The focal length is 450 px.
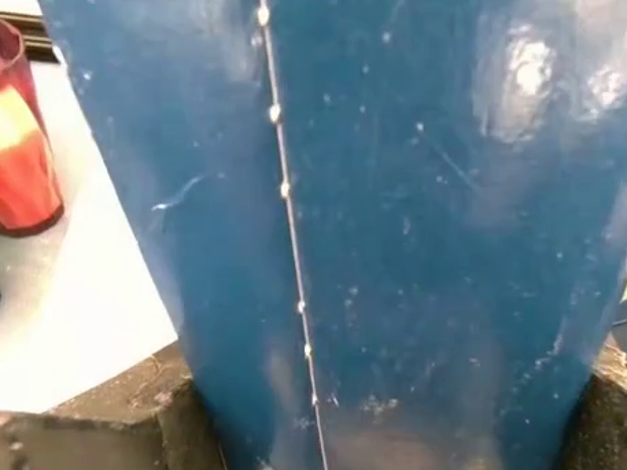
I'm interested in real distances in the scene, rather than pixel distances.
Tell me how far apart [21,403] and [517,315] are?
35.5cm

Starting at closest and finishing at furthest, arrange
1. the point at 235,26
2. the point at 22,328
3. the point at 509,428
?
the point at 235,26 < the point at 509,428 < the point at 22,328

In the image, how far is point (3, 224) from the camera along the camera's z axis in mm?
375

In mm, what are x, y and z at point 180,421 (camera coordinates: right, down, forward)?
(-18, 26, 61)

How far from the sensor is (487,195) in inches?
1.84

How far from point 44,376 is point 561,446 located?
34.8 cm

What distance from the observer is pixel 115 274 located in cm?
38.1

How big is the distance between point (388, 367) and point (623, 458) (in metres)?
0.04

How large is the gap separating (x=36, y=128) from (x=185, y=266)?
342mm

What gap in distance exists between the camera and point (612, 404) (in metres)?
0.06

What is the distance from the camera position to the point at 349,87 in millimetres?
44

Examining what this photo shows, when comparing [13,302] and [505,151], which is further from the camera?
[13,302]

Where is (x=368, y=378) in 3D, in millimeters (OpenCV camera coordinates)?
(8, 20, 61)

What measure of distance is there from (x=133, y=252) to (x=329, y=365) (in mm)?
373

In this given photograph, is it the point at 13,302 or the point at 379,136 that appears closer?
the point at 379,136

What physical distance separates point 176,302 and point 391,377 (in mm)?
31

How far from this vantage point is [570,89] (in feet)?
0.14

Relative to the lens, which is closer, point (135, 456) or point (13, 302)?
point (135, 456)

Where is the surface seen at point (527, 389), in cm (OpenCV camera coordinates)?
(3.0, 2.2, 6.0)

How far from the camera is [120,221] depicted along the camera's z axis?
41.7 cm

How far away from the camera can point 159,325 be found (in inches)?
14.10

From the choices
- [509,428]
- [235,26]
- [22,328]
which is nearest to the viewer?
[235,26]

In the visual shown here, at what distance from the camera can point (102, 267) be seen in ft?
1.26
